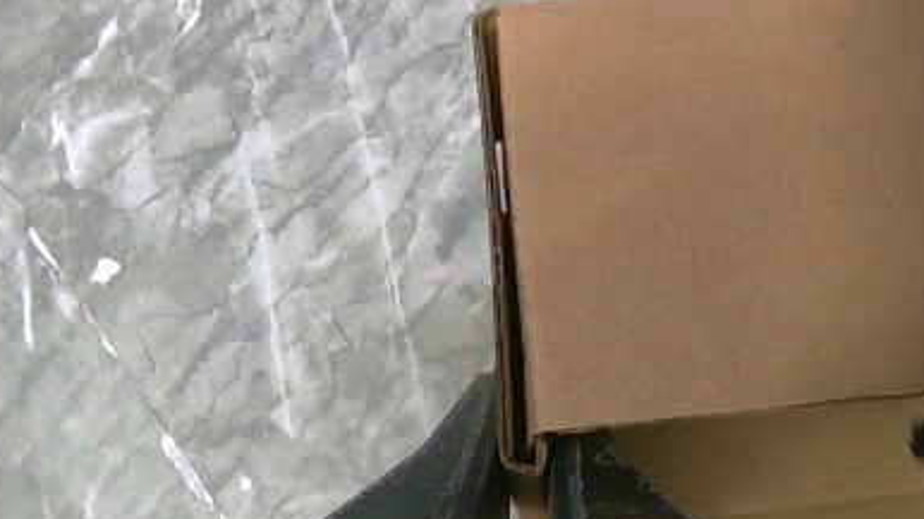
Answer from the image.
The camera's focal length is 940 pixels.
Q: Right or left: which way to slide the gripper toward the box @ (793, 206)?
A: Right
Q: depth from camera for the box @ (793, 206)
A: 11.5 centimeters
